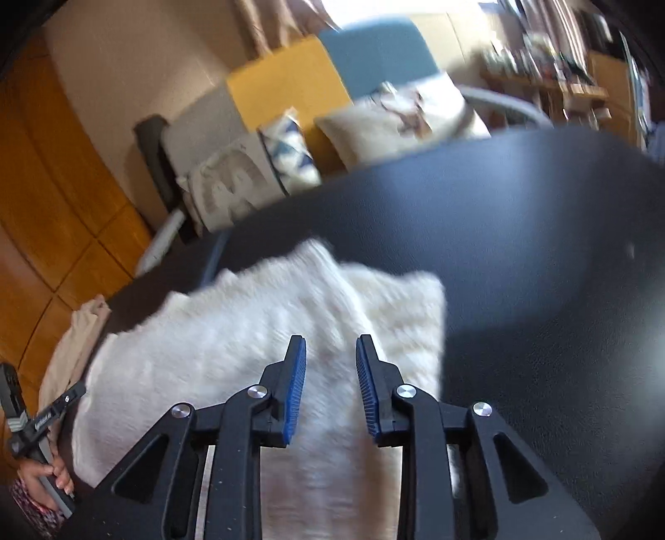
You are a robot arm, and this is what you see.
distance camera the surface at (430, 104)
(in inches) 24 inches
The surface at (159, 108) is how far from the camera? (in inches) 33 inches
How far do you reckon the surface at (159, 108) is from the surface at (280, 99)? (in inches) 27 inches
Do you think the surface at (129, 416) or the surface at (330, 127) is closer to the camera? The surface at (129, 416)
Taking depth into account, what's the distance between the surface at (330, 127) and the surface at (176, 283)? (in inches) 25 inches
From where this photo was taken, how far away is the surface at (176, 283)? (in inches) 16 inches
